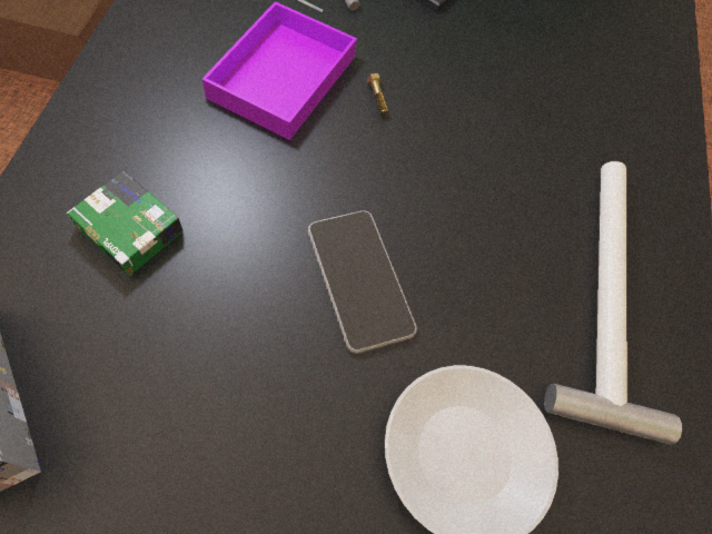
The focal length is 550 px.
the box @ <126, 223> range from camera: 0.522 metres.
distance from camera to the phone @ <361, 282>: 0.545 metres.
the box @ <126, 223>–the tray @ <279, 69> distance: 0.279 metres.
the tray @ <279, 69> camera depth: 0.667 metres.
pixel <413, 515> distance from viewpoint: 0.442 metres.
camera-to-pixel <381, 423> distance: 0.494 metres.
